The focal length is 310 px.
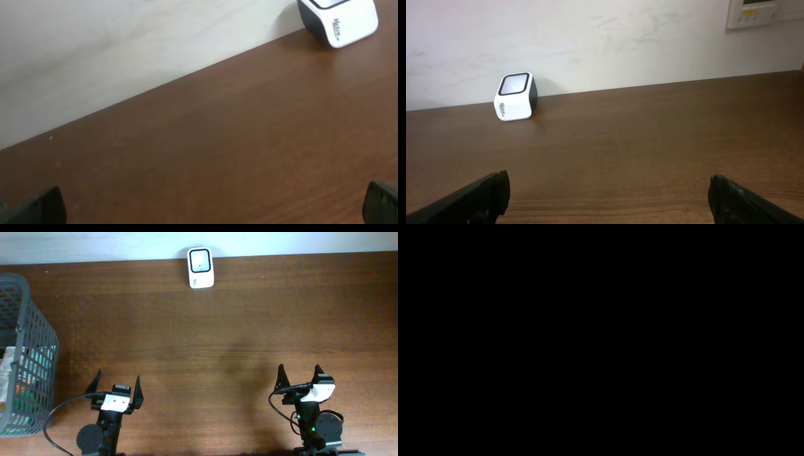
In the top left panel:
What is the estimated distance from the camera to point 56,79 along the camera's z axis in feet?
2.098

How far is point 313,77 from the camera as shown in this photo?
0.456 m

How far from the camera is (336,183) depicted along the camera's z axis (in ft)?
0.968

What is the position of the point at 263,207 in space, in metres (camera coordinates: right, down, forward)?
(0.065, 0.096, 0.309)

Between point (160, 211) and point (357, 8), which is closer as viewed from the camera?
point (160, 211)

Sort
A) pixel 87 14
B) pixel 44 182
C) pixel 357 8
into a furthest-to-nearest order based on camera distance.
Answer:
pixel 87 14 → pixel 44 182 → pixel 357 8

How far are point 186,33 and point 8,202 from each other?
422mm

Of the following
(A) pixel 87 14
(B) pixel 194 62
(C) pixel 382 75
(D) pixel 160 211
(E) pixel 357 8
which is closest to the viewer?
(D) pixel 160 211

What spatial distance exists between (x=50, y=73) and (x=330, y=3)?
1.811 feet

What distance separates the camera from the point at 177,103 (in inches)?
22.15

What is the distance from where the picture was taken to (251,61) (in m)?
0.584

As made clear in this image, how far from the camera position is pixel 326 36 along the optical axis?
0.489 m

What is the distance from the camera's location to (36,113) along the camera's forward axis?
2.229ft

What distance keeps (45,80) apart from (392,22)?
26.34 inches

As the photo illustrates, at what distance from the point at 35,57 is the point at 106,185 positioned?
331 millimetres

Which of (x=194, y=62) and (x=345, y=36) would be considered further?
(x=194, y=62)

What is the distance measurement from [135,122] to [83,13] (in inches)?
9.00

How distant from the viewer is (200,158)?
1.345 ft

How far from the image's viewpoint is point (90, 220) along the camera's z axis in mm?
398

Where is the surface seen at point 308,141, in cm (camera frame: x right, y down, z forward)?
(13.0, 3.4, 35.6)

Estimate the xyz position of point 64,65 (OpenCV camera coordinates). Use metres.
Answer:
(-0.270, -0.095, 0.625)

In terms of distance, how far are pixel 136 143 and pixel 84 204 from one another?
118 millimetres
